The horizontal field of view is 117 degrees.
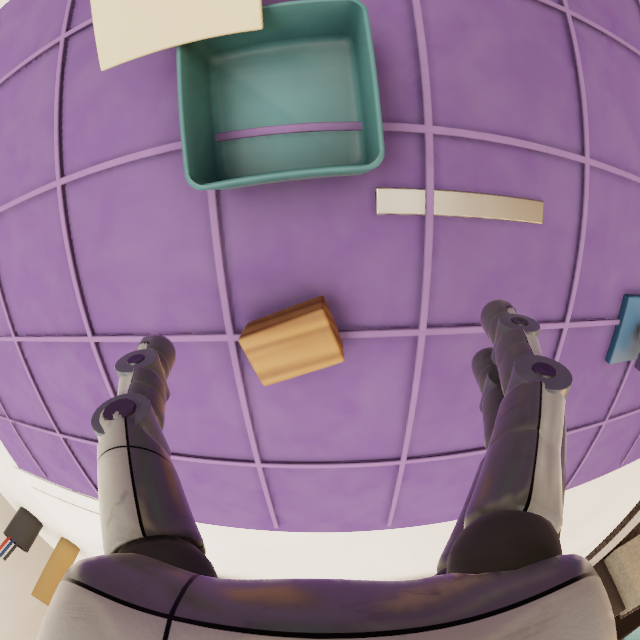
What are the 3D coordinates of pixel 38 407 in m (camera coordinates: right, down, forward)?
(-0.365, 0.113, 0.279)

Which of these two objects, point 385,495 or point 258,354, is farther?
point 385,495

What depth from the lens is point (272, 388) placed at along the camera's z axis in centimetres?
24.6

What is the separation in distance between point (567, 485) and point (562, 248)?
0.365 metres

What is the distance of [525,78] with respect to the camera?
0.143m

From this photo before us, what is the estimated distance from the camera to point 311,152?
0.174m

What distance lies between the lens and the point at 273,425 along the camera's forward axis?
26.3 cm

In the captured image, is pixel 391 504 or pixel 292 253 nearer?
pixel 292 253

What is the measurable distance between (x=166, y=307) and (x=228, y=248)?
7.0 centimetres

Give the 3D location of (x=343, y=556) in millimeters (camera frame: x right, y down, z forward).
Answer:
(37, 371, 394)

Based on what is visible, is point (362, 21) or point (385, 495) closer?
point (362, 21)

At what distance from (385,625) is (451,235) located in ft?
0.696

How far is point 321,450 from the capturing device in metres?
0.274

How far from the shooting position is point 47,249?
0.200m

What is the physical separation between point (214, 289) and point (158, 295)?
4.8cm

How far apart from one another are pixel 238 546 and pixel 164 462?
0.466m

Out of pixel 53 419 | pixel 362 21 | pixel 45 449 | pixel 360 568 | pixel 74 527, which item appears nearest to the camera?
pixel 362 21

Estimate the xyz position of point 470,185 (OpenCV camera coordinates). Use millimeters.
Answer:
(101, -90, 180)

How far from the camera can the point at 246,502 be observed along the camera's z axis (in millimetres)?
315

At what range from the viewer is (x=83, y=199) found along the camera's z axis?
0.185 metres

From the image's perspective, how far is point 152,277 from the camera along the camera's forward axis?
0.211 metres

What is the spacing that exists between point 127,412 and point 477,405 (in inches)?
10.61

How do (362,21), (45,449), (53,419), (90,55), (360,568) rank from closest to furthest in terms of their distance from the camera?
(362,21)
(90,55)
(53,419)
(45,449)
(360,568)
